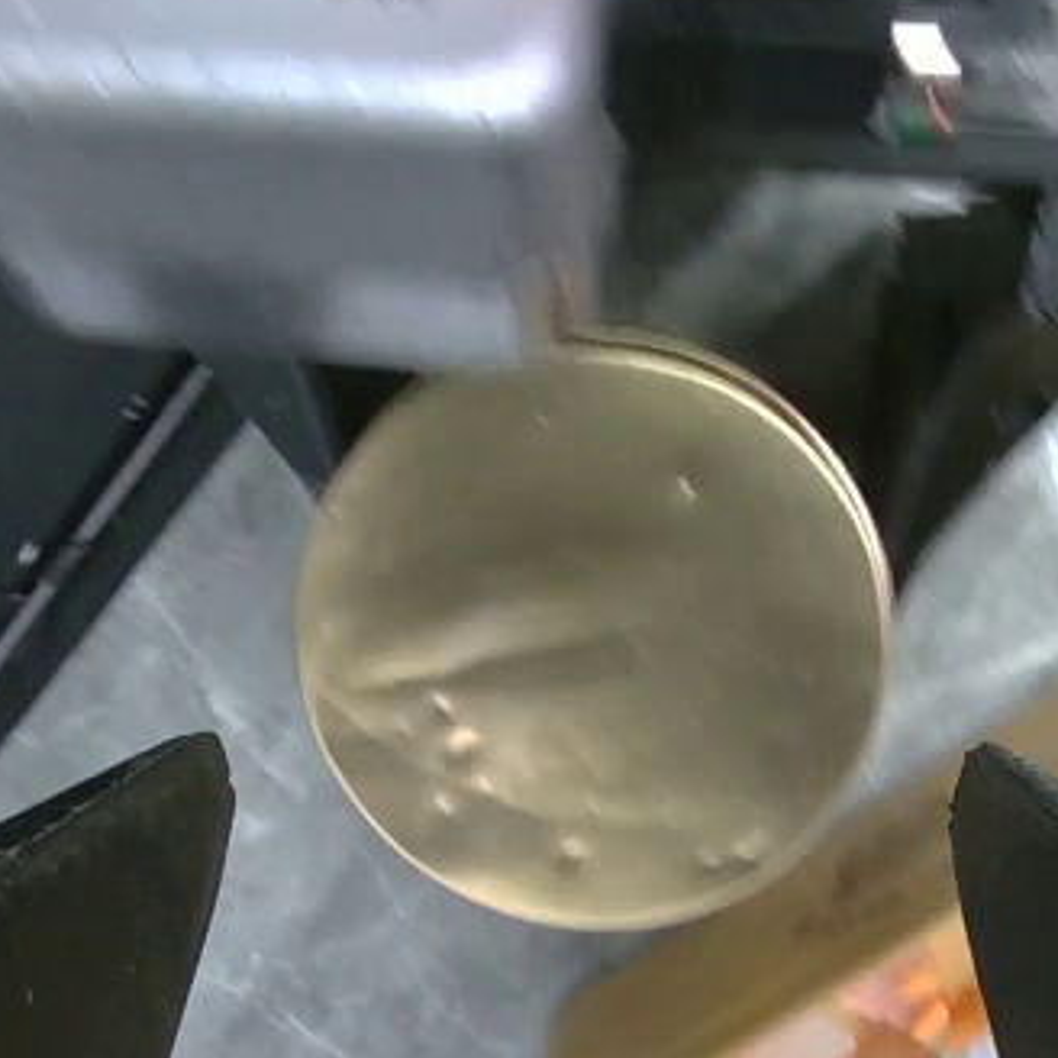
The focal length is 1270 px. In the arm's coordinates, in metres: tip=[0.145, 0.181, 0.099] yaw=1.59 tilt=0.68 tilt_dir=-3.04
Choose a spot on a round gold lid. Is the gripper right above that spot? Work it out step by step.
Round gold lid: pixel (595, 591)
Going straight down, the gripper lands at: (602, 710)
Offset right in the image ~ -0.001 m
Offset up in the image ~ 0.017 m
Image right, in the arm's axes = (cos(yaw), sin(yaw)) = (cos(1.59), sin(1.59)) = (-0.019, 1.000)
Image up, in the arm's axes = (-sin(yaw), cos(yaw)) = (-1.000, -0.019)
Move = offset right * image right + offset up * image up = -0.001 * (-0.019, 1.000) + 0.017 * (-1.000, -0.019) = (-0.017, -0.001) m
Target = tip + move = (0.145, 0.181) + (-0.017, -0.001) = (0.128, 0.180) m
Distance to move = sqrt((-0.017)**2 + (-0.001)**2) = 0.017 m
Lined up (within 0.02 m)? 0.017 < 0.02, so yes
